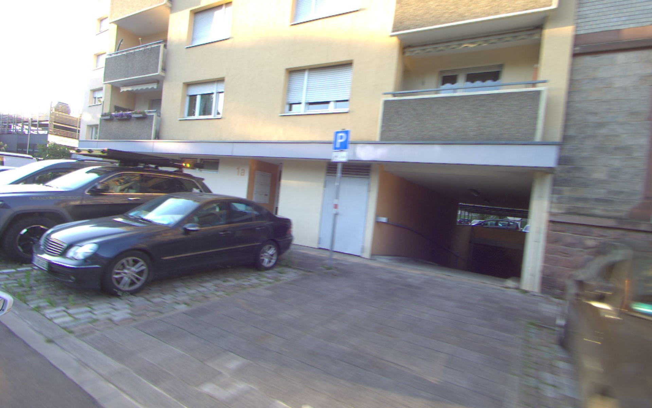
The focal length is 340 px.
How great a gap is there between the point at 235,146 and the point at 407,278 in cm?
672

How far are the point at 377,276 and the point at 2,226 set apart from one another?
647 cm

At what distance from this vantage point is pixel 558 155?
6.54m

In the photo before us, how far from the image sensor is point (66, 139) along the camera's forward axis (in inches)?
1700

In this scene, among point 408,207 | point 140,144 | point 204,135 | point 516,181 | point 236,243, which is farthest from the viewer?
point 140,144

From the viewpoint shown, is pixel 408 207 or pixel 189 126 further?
pixel 189 126

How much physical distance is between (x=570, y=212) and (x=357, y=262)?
4645mm

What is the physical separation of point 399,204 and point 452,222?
28.0 ft

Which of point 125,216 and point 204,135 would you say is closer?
point 125,216

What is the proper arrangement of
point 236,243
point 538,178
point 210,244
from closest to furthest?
1. point 210,244
2. point 236,243
3. point 538,178

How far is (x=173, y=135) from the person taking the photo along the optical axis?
44.2 feet

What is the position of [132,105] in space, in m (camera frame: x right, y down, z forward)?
(-9.92, -5.25, 17.02)

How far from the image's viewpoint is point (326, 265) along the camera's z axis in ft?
25.0

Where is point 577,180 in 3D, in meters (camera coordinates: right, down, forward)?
(5.04, -0.63, 6.75)

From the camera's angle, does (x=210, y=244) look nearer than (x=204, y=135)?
Yes

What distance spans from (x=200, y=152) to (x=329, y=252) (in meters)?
5.73

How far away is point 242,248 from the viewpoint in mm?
6212

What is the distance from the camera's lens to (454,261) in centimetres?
1978

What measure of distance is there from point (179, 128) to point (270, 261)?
8.91 metres

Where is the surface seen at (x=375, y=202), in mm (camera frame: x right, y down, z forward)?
(1290, -276, 9030)

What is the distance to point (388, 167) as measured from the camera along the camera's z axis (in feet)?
30.2

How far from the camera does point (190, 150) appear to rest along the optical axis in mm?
11832

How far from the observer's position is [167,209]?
5.52m
